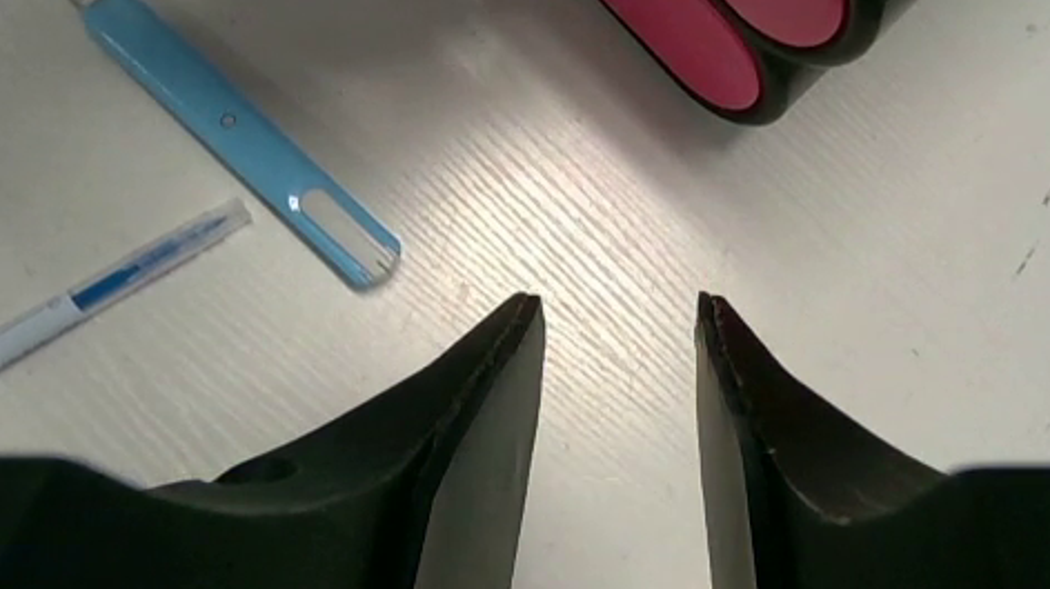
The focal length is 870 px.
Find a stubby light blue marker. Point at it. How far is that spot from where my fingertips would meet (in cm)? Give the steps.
Where the fingertips would meet: pixel (617, 317), depth ≈ 14.9 cm
Stubby light blue marker: pixel (152, 52), depth ≈ 27.0 cm
Ahead = object depth − fingertip depth = 27.0 − 14.9 = 12.1 cm
Right of the fingertips ≈ -15.1 cm
Down from the fingertips ≈ -6.9 cm
Total distance = √(ahead² + right² + down²) = √(12.1² + (-15.1)² + (-6.9)²) = 20.5 cm
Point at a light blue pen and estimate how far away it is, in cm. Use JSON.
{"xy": [38, 327], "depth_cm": 25.1}
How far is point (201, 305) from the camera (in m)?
0.265
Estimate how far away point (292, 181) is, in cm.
27.1
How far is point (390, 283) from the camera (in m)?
0.282
